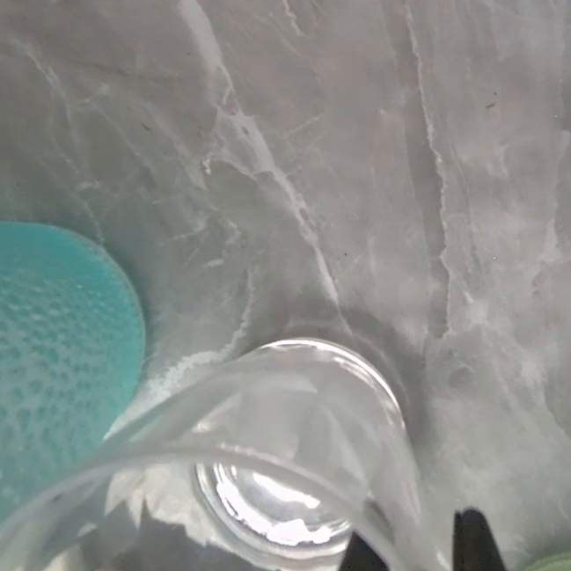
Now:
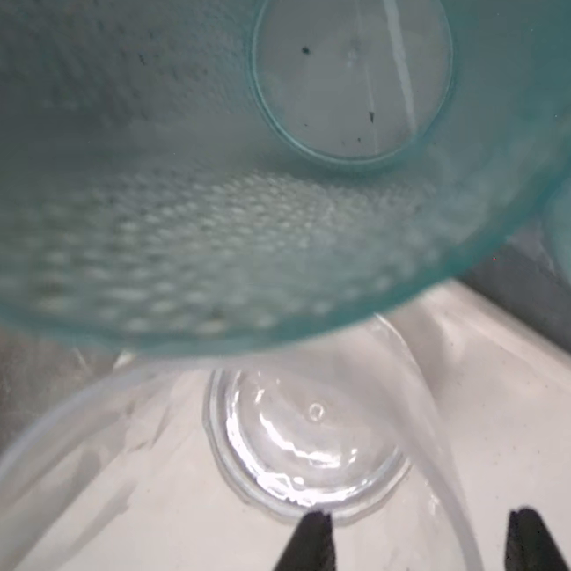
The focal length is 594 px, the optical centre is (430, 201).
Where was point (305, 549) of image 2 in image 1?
on the gripper
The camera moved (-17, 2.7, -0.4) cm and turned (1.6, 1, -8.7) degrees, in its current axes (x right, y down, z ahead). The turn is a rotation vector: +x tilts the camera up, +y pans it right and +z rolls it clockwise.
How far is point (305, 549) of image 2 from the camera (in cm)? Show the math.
In image 1: it moves with the camera, so can't triangulate
Depth ≈ 8.3 cm
